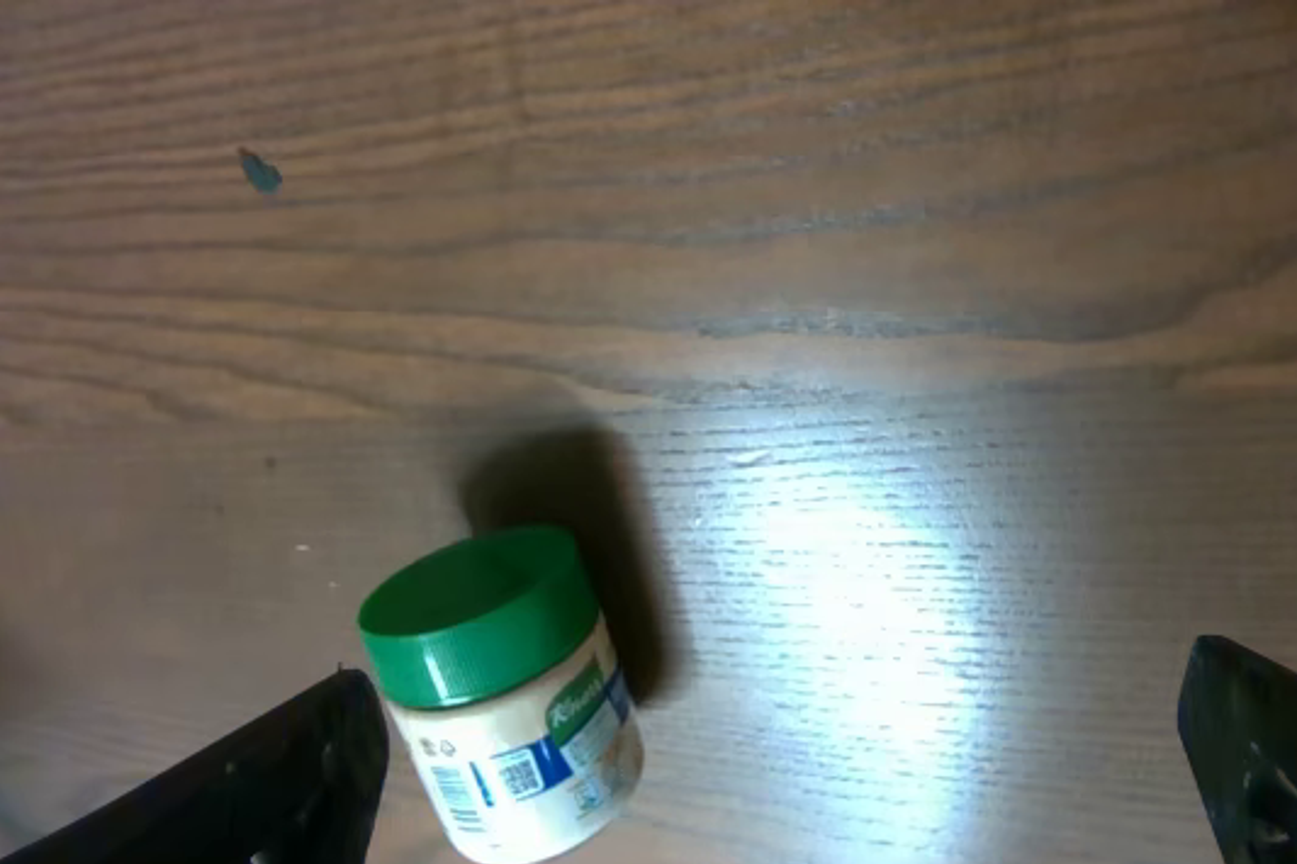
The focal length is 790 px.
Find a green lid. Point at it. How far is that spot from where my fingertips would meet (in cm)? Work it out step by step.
Where the fingertips would meet: at (759, 724), depth ≈ 9.5 cm
Green lid: at (480, 616), depth ≈ 20.8 cm
Ahead = object depth - fingertip depth = 20.8 - 9.5 = 11.3 cm
Right of the fingertips ≈ -7.4 cm
Down from the fingertips ≈ 1.3 cm
Straight-line distance = √(ahead² + right² + down²) = √(11.3² + (-7.4)² + 1.3²) = 13.6 cm
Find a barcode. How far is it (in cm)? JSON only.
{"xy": [446, 777], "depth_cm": 22.0}
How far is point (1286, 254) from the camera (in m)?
0.180
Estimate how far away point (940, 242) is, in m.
0.199
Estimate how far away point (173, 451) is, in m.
0.298
